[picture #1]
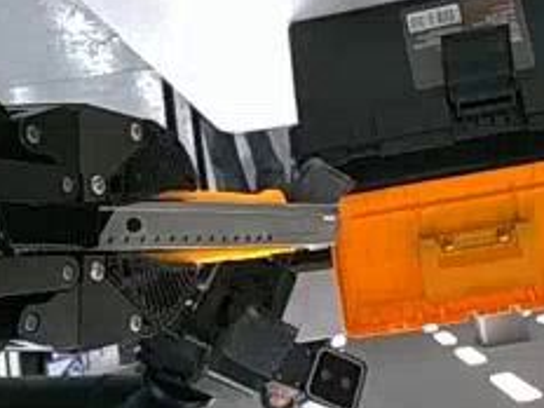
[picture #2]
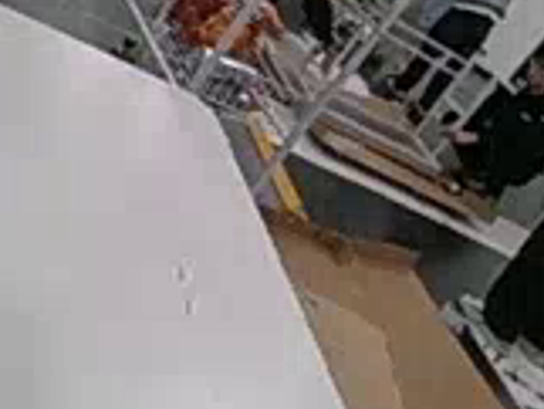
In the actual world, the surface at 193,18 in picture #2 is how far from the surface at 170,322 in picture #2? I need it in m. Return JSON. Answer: {"result_m": 1.11}
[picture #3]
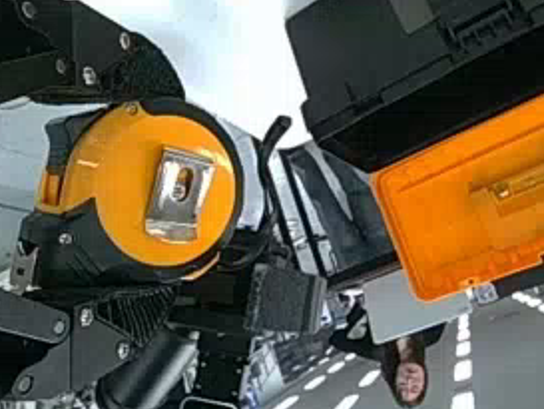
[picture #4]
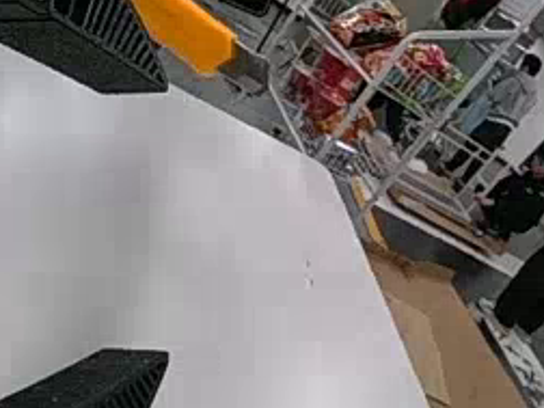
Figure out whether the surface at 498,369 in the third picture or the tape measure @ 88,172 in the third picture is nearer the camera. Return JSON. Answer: {"result": "tape measure @ 88,172 in the third picture"}
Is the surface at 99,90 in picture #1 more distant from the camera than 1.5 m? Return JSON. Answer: {"result": true}
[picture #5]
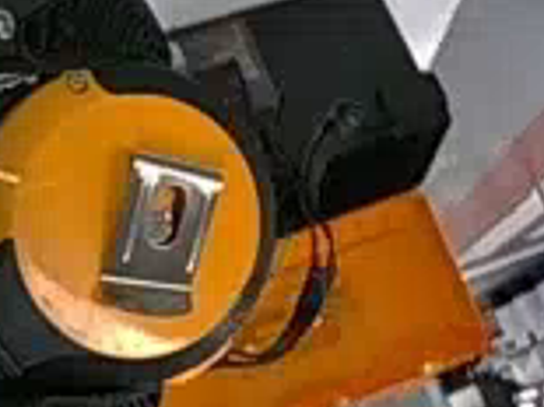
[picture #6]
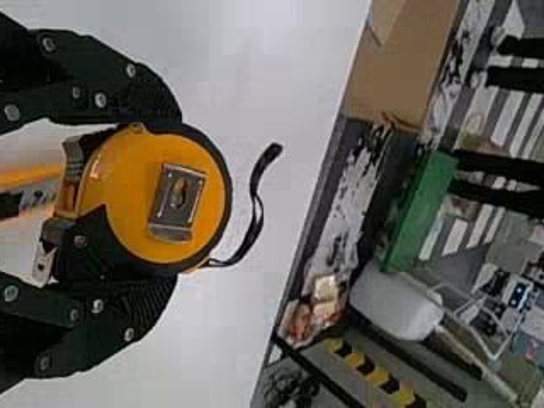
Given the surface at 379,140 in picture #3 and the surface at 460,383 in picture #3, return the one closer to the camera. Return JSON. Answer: {"result": "surface at 379,140 in picture #3"}
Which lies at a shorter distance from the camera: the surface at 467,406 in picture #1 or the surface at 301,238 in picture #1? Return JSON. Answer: {"result": "surface at 301,238 in picture #1"}
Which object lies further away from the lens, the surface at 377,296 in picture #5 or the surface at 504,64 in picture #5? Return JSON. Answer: {"result": "surface at 504,64 in picture #5"}
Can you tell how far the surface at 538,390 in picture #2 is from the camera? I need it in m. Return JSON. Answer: {"result_m": 2.98}
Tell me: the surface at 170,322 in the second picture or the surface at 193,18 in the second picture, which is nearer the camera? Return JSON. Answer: {"result": "surface at 170,322 in the second picture"}
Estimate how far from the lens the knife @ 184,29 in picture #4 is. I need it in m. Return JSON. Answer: {"result_m": 0.25}
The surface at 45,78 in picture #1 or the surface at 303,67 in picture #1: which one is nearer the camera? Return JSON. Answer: {"result": "surface at 303,67 in picture #1"}
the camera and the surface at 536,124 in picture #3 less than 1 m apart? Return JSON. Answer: {"result": true}
